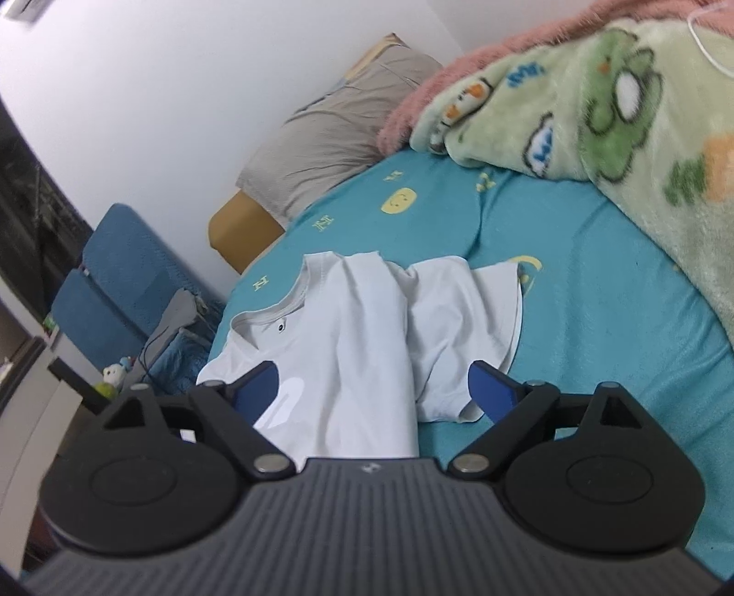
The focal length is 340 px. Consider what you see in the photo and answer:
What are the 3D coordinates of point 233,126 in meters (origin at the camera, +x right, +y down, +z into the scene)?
(-0.464, -0.532, 0.979)

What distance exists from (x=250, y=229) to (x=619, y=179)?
0.96 m

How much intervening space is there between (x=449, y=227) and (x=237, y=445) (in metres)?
0.41

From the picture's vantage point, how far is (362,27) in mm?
892

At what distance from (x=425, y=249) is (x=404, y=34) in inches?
37.09

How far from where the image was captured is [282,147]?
87.6cm

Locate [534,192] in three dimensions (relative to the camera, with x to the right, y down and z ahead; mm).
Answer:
(196, -114, 370)

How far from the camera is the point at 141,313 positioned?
1.16 meters

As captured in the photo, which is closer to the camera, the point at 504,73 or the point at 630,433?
the point at 630,433

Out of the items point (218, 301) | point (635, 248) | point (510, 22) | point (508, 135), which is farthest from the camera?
point (218, 301)

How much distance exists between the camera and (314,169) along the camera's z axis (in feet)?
2.80

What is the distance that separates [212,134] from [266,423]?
1017mm

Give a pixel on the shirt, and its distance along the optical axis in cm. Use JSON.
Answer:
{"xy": [362, 349], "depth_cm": 30.7}

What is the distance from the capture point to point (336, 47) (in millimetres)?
914

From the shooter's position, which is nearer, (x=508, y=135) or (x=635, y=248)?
(x=635, y=248)

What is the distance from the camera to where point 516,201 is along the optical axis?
0.38m

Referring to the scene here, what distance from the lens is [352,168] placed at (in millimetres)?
848

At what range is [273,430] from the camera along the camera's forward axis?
322 mm
